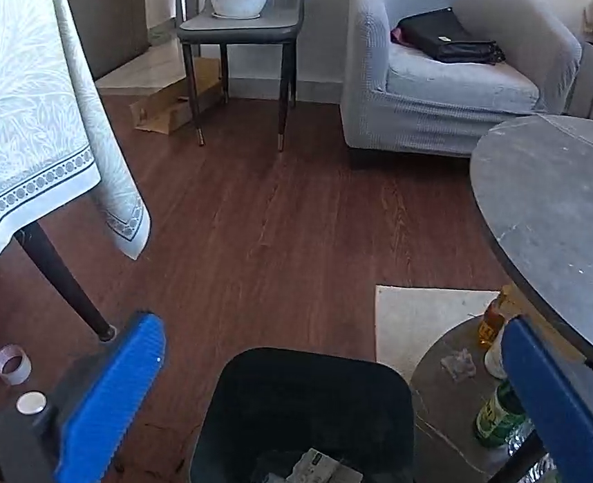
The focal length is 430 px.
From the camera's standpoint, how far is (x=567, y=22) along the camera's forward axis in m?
1.385

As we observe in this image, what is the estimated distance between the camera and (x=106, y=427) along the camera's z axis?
3.38 inches

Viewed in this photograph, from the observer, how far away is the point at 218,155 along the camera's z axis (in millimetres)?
1443

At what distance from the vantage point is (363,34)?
1013mm

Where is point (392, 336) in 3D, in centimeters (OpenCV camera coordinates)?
(19.6, 20.1, 85.8)

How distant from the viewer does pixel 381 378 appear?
48.7cm

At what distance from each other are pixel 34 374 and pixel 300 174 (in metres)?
0.972

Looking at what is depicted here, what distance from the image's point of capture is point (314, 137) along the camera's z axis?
1556 millimetres

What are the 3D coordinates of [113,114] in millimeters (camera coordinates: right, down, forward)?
(-841, -553, 1743)

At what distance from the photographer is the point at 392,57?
1168 millimetres

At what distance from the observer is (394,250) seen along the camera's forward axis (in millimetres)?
1070

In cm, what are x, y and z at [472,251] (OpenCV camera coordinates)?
(46.4, 3.4, 105.9)

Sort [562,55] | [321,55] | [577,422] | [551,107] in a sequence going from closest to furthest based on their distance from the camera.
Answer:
[577,422] → [562,55] → [551,107] → [321,55]

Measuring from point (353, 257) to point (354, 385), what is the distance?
0.560m

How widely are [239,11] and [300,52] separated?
1.427 ft

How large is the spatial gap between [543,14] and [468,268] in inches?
33.60

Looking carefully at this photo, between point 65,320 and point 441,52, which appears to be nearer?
point 65,320

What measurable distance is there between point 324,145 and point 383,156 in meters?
0.219

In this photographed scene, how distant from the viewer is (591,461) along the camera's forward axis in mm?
62

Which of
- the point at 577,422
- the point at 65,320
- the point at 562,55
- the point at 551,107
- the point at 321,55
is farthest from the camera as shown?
the point at 321,55

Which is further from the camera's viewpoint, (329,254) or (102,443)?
(329,254)

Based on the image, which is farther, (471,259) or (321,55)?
(321,55)

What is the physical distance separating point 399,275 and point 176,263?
54.2cm
